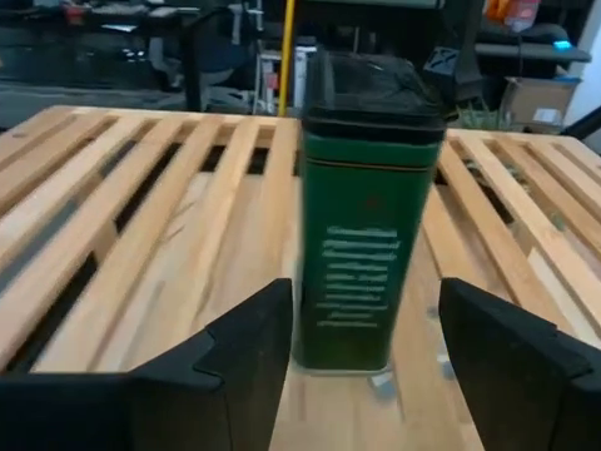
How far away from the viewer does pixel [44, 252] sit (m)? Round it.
Roughly 0.16 metres from the viewpoint.
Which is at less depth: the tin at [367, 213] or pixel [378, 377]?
Should be the tin at [367, 213].
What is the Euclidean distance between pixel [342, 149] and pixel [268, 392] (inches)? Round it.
Close to 2 inches.
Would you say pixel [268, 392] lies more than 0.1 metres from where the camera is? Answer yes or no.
no
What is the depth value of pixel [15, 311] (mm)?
I'd estimate 136 millimetres.
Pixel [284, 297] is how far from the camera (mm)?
93 millimetres.
